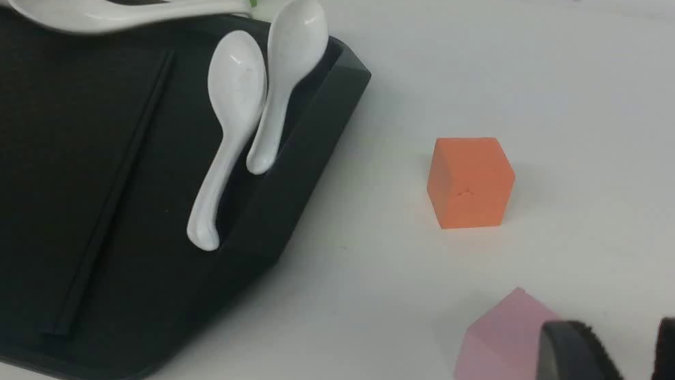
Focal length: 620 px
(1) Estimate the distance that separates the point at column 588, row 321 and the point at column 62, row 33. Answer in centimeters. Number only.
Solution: 39.9
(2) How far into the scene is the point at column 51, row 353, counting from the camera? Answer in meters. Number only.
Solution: 0.261
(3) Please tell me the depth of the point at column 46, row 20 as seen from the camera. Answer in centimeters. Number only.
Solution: 43.8
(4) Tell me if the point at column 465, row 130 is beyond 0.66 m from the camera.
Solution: No
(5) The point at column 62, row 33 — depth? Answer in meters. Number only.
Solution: 0.460
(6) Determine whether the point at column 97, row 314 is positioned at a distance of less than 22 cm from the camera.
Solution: No
